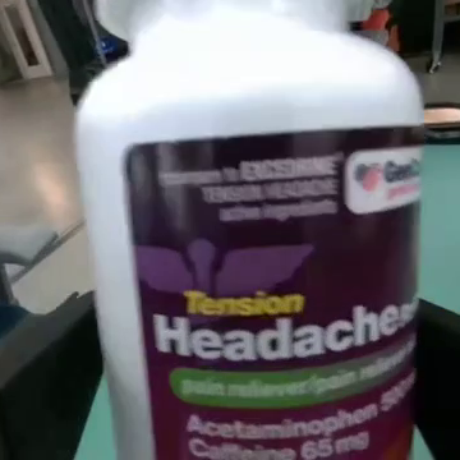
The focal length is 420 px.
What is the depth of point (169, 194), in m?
0.065
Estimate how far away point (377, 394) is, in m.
0.070
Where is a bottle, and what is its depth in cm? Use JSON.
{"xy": [248, 125], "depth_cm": 6.2}
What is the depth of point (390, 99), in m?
0.066
